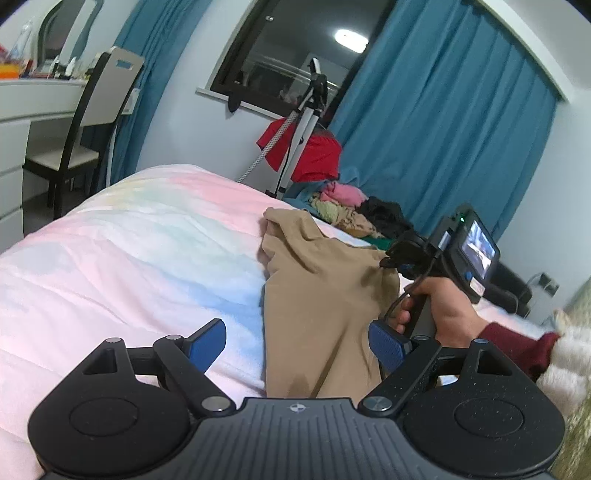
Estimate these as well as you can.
Depth to the spot at pixel x=109, y=202, please.
Approximately 30.8 cm
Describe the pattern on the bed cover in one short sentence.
It has soft, blurred patches of pastel pink, blue and yellow.
Say whether the pastel bed cover seen at x=148, y=251 sits closer to the lens than the spot at pixel x=201, y=404 does. True or false?
False
Between the pastel bed cover seen at x=148, y=251 and the red cloth seen at x=318, y=155, what's the distance?
Approximately 114.0 cm
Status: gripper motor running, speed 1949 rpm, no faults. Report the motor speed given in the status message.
1949 rpm
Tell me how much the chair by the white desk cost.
Can't tell from the photo.
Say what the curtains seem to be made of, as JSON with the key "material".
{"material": "fabric"}
what is distance of the red cloth seen at x=318, y=155 to the camera
Approximately 127.1 cm
